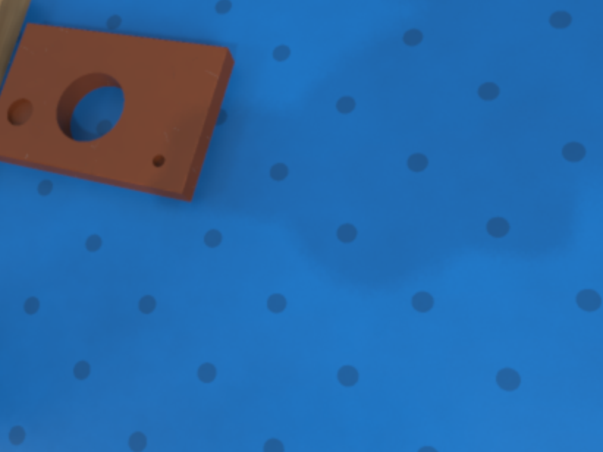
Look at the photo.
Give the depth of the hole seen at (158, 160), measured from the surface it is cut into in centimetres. 0.3
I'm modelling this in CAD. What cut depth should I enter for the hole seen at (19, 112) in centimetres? 0.3
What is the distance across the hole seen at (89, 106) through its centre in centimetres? 3.2
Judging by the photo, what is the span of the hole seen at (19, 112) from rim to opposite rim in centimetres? 1.3
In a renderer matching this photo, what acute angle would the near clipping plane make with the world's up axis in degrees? 71
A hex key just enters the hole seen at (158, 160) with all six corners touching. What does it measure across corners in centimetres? 0.5
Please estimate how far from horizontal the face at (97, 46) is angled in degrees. 0
